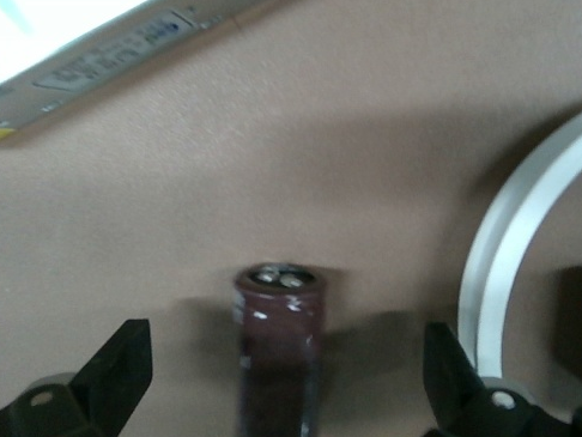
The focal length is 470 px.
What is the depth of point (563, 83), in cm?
15.0
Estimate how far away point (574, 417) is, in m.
0.098
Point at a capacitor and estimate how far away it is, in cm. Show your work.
Position in the image: (278, 352)
Endpoints: (240, 357), (320, 357)
Apparent size = 320 - 240 = 80 px
Physical size ~ 2.5 cm
Distance from the camera = focal length * physical size / apparent size = 470 * 2.5 / 80 = 14.7 cm
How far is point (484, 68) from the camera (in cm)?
15.2
